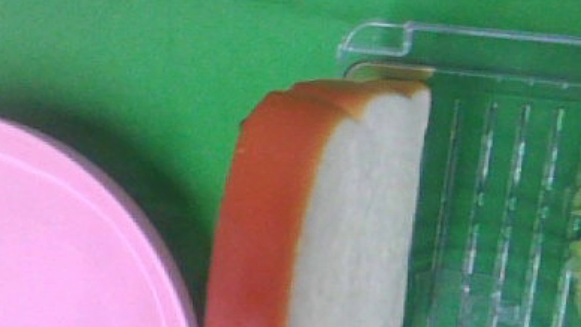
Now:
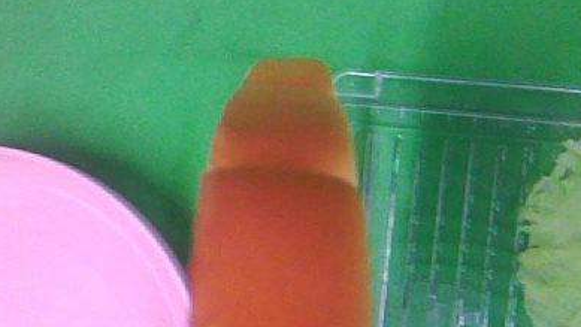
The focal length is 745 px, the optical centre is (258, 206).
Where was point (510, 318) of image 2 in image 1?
[557, 316]
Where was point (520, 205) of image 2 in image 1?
[577, 184]
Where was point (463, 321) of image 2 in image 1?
[501, 317]
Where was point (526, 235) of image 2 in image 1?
out of view
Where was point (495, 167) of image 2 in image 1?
[546, 138]
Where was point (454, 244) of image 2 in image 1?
[494, 227]
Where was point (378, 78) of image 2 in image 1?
[407, 30]
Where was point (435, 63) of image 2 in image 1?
[477, 9]
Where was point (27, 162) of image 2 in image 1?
out of view
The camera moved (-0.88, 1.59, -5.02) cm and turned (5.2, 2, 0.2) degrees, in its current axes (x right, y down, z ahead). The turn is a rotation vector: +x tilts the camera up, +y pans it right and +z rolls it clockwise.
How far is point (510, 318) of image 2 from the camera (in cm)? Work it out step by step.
Match in image 1: (557, 316)
Lens distortion: small
Corrected for the turn = (557, 316) rotated by (-5.2, -2, -0.2) degrees = (533, 383)
Shift in y = 383 - 318 = 65 px
Pixels from centre = 383 - 206 = 177 px
Depth = (focal length * move down - pixels from centre * move ahead) / shift = (745 * 1.59 - 177 * (-5.02)) / 65 = (1184.55 - (-888.54)) / 65 = 2073.09 / 65 = 31.9 cm
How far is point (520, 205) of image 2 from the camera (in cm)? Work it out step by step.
Match in image 1: (577, 184)
Lens distortion: small
Corrected for the turn = (577, 184) rotated by (-5.2, -2, -0.2) degrees = (547, 250)
Shift in y = 250 - 205 = 45 px
Pixels from centre = 250 - 206 = 44 px
Depth = (focal length * move down - pixels from centre * move ahead) / shift = (745 * 1.59 - 44 * (-5.02)) / 45 = (1184.55 - (-220.88)) / 45 = 1405.43 / 45 = 31.2 cm
